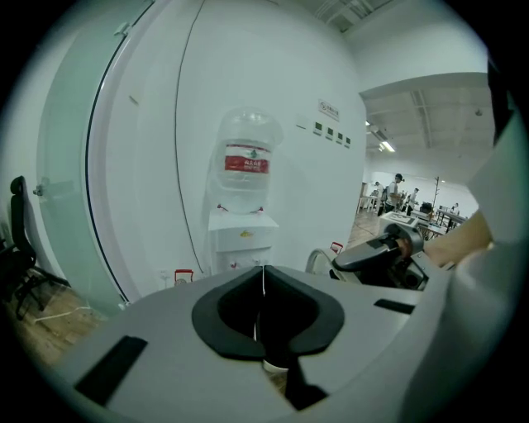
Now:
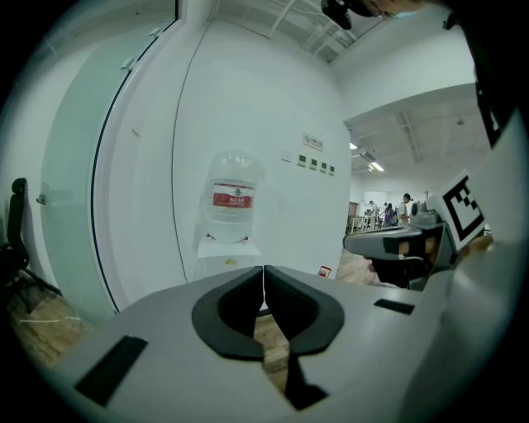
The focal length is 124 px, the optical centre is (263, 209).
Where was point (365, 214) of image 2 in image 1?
[372, 194]
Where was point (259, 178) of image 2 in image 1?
[276, 141]
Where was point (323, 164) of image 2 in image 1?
[339, 135]
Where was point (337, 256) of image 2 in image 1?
[347, 234]
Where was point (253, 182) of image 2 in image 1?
[270, 145]
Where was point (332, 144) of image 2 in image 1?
[348, 115]
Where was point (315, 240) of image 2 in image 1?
[327, 215]
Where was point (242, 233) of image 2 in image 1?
[257, 202]
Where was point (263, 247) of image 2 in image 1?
[275, 220]
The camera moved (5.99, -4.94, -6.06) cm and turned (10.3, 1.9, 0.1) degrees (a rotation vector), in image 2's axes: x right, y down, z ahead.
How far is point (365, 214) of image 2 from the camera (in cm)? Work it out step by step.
Match in image 1: (372, 194)
Lens distortion: too large to triangulate
Depth by eye ≈ 471.9 cm
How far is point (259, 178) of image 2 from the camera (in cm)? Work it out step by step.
Match in image 1: (276, 141)
Lens distortion: too large to triangulate
Depth by eye ≈ 60.9 cm
